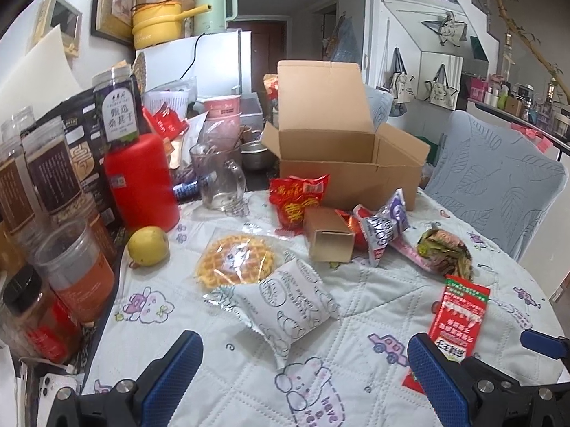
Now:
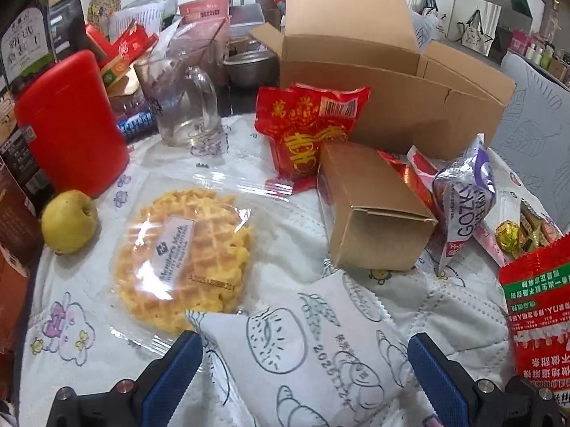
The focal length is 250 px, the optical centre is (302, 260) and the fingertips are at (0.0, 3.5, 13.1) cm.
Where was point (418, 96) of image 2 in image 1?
[358, 174]
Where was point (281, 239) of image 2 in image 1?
[287, 255]
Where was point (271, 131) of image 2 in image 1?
[277, 202]
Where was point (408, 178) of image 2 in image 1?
[351, 221]
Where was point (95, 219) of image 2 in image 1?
[168, 247]
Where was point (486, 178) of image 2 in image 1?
[396, 213]
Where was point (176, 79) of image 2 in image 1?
[208, 161]
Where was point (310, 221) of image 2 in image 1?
[299, 246]
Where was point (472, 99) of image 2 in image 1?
[395, 168]
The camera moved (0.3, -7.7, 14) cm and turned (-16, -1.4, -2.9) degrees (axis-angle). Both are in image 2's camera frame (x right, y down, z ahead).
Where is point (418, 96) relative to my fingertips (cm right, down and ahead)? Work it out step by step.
In image 1: (358, 174)
Lens distortion: too large to triangulate
Depth by eye ≈ 16.0 cm
Right of the camera ≈ 9.7 cm
Down from the camera ≈ -13.8 cm
Offset = (right, down, depth) - fingertips = (9.7, -13.8, 16.0) - (0.0, 3.5, 13.1) = (9.7, -17.3, 2.9) cm
Is that point where the fingertips would close? no
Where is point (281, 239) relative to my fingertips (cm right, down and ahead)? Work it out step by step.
In image 1: (287, 255)
Lens distortion: small
With the camera's turn undone = (287, 255) rotated by (16, 1.4, 2.9) degrees = (295, 182)
Disparity in y = 182 - 239 = -57 px
Pixels from centre = 182 - 260 = -78 px
Depth = (focal length * move down - pixels from centre * move ahead) / disparity = (250 * (-7.7) - (-78) * 14) / (-57) = (-1925 - (-1092)) / (-57) = -833 / (-57) = 14.6 cm
Right of the camera = (x - centre x) * depth / focal length = (281 - 302) * 14.6 / 250 = -1.2 cm
Down from the camera = (y - centre y) * depth / focal length = (239 - 260) * 14.6 / 250 = -1.2 cm
Offset = (right, down, depth) - fingertips = (-1.2, -1.2, 14.6) - (0.0, 3.5, 13.1) = (-1.2, -4.7, 1.5) cm
Is that point where the fingertips would close? no
